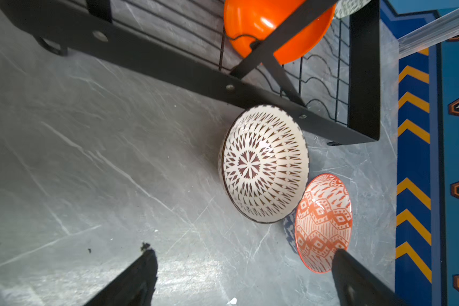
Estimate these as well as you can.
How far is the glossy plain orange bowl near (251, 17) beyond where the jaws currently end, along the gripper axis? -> 18.4 cm.
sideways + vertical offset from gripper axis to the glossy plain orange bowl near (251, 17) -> Right 0.9 cm, then up 12.9 cm.
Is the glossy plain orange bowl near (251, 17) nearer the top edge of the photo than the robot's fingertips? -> Yes.
